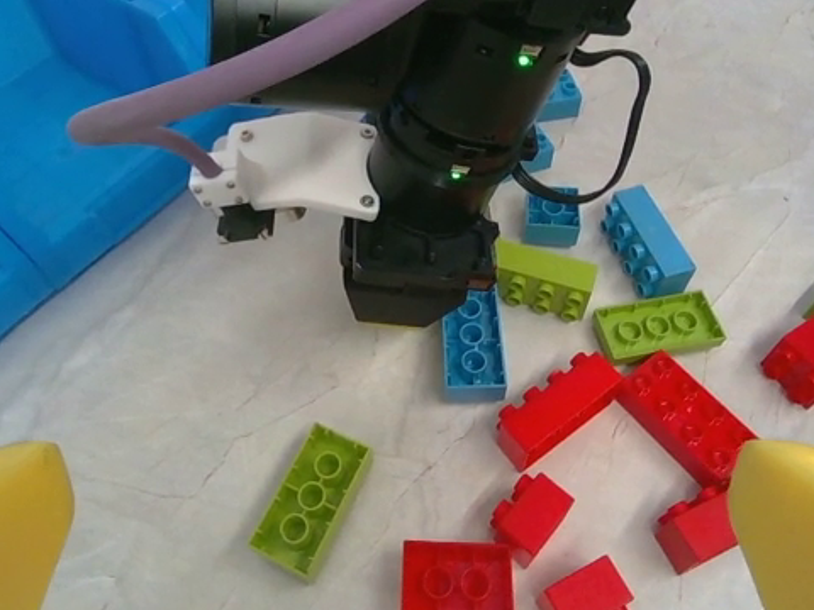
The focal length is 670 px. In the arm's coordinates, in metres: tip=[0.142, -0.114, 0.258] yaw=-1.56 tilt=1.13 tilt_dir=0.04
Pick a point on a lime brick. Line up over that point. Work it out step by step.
Lime brick: pixel (299, 524)
Going straight down, the gripper lands: below the picture
Error right in the picture ≈ -0.056 m
Error up in the picture ≈ 0.053 m
Picture right, in the arm's axes = (cos(yaw), sin(yaw)) = (cos(-1.56), sin(-1.56)) = (0.011, -1.000)
Picture up, in the arm's axes = (-sin(yaw), cos(yaw)) = (1.000, 0.011)
Move = error right · picture right + error up · picture up = -0.056 · (0.011, -1.000) + 0.053 · (1.000, 0.011) = (0.052, 0.057) m
Target = tip + move = (0.142, -0.114) + (0.052, 0.057) = (0.194, -0.057) m
Distance to move = √(0.052² + 0.057²) = 0.077 m
Lined up before the move (within 0.02 m)? 0.077 ≥ 0.02, so no
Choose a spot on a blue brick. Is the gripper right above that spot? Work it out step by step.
Blue brick: pixel (638, 232)
Going straight down, the gripper lands: below the picture
Error right in the picture ≈ 0.129 m
Error up in the picture ≈ 0.204 m
Picture right, in the arm's axes = (cos(yaw), sin(yaw)) = (cos(-1.56), sin(-1.56)) = (0.011, -1.000)
Picture up, in the arm's axes = (-sin(yaw), cos(yaw)) = (1.000, 0.011)
Move = error right · picture right + error up · picture up = 0.129 · (0.011, -1.000) + 0.204 · (1.000, 0.011) = (0.205, -0.127) m
Target = tip + move = (0.142, -0.114) + (0.205, -0.127) = (0.347, -0.241) m
Distance to move = √(0.205² + (-0.127)²) = 0.241 m
Lined up (within 0.02 m)? 0.241 ≥ 0.02, so no
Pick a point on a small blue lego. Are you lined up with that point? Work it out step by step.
Small blue lego: pixel (551, 224)
Going straight down, the gripper lands: below the picture
Error right in the picture ≈ 0.082 m
Error up in the picture ≈ 0.217 m
Picture right, in the arm's axes = (cos(yaw), sin(yaw)) = (cos(-1.56), sin(-1.56)) = (0.011, -1.000)
Picture up, in the arm's axes = (-sin(yaw), cos(yaw)) = (1.000, 0.011)
Move = error right · picture right + error up · picture up = 0.082 · (0.011, -1.000) + 0.217 · (1.000, 0.011) = (0.218, -0.080) m
Target = tip + move = (0.142, -0.114) + (0.218, -0.080) = (0.360, -0.194) m
Distance to move = √(0.218² + (-0.080)²) = 0.232 m
Lined up (within 0.02 m)? 0.232 ≥ 0.02, so no
